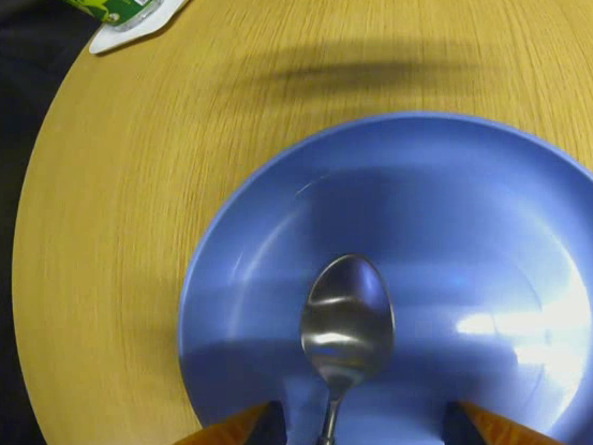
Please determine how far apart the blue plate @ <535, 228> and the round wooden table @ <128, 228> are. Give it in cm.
23.2 centimeters.

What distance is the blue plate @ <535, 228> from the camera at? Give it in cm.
12.0 centimeters.

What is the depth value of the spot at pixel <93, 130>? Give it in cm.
26.5 centimeters.

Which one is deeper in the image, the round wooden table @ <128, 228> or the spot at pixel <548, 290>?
The round wooden table @ <128, 228>.

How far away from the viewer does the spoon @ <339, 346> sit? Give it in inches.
5.3 inches.

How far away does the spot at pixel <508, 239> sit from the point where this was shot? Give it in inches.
4.9 inches.

